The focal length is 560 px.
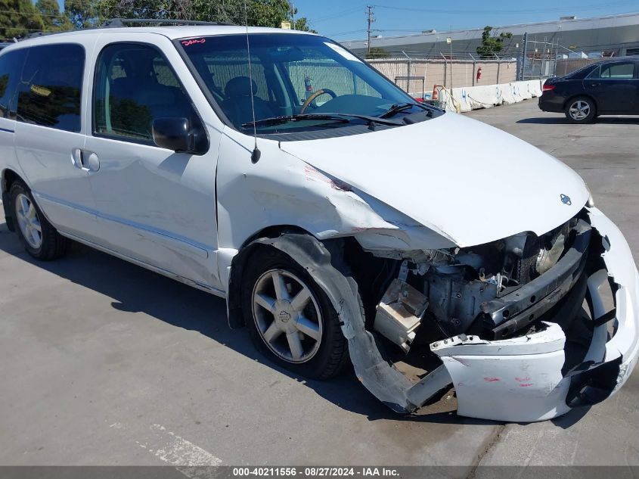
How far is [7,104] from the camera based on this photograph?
5.12 m

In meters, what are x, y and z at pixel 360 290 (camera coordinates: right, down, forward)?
(0.23, 0.29, 3.16)

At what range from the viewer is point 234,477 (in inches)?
101

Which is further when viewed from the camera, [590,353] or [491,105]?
[491,105]

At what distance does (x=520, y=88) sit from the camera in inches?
906

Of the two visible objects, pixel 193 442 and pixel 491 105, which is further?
pixel 491 105

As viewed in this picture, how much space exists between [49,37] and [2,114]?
34.7 inches

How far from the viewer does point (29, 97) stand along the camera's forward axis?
4.86 m

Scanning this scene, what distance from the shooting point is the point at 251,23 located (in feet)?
53.7

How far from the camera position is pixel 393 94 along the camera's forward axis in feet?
14.0

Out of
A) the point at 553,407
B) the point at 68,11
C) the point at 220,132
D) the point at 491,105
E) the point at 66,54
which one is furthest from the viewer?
the point at 68,11

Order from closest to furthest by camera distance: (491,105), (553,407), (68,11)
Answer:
(553,407) → (491,105) → (68,11)

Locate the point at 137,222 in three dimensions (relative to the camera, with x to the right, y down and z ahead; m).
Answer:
(-1.26, -0.11, 3.89)

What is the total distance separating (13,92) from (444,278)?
14.3 ft

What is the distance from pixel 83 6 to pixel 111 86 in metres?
57.1

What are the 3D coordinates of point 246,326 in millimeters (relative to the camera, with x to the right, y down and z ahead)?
(-451, 540, 3490)

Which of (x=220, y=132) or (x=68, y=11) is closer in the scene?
(x=220, y=132)

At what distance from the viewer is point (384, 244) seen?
2791mm

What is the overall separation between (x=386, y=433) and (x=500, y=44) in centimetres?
5750

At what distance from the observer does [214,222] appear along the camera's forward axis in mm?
3371

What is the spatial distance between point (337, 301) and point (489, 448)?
1.01m

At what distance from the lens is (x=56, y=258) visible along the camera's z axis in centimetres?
538

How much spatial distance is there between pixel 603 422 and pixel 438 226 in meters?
1.36
